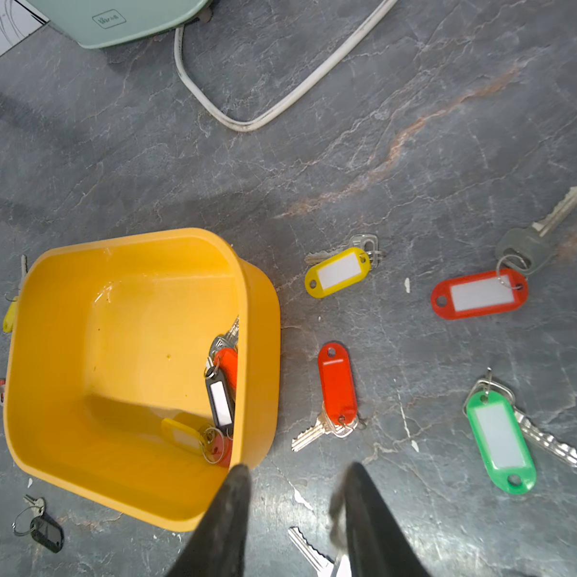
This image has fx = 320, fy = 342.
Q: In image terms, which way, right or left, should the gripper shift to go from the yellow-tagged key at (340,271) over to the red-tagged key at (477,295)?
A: right
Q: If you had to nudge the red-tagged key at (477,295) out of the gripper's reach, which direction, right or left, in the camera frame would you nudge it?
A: right
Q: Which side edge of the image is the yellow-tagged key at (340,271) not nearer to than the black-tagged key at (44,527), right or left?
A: left
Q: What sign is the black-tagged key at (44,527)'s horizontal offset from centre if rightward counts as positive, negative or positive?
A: negative
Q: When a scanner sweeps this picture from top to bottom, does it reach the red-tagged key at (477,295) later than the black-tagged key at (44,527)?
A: no
